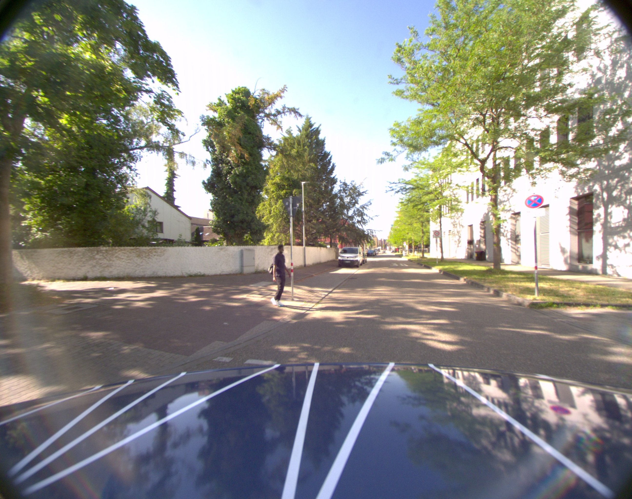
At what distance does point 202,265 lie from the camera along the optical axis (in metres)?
12.0

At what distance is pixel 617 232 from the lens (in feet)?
33.2

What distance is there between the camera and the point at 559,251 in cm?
1345

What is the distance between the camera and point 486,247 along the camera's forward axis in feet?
77.6

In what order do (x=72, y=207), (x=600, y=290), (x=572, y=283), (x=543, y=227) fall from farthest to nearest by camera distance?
(x=543, y=227), (x=72, y=207), (x=572, y=283), (x=600, y=290)

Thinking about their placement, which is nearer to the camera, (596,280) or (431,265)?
(596,280)

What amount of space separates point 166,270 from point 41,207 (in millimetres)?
6533

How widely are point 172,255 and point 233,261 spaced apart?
9.79ft

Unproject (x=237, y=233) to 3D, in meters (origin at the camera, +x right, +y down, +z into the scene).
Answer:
(-5.34, -1.23, 14.94)

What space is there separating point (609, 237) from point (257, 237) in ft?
59.1

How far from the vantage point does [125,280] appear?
10615 mm

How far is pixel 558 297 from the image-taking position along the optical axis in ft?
22.6

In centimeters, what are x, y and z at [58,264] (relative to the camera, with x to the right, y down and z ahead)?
(-1235, 61, 1061)

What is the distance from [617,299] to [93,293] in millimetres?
16843

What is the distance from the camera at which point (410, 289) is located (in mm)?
9395

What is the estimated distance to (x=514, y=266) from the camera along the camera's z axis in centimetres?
1715

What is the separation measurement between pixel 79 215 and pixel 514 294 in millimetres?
19405

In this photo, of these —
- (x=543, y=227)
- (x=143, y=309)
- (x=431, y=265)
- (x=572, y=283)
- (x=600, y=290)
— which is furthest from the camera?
(x=431, y=265)

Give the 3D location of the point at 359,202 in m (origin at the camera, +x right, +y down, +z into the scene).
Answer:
(5.48, -6.47, 29.02)

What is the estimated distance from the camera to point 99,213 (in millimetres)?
12047

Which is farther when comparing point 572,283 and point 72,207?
point 72,207

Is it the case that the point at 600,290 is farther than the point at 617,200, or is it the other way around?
the point at 617,200

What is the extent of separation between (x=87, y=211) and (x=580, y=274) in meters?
26.2
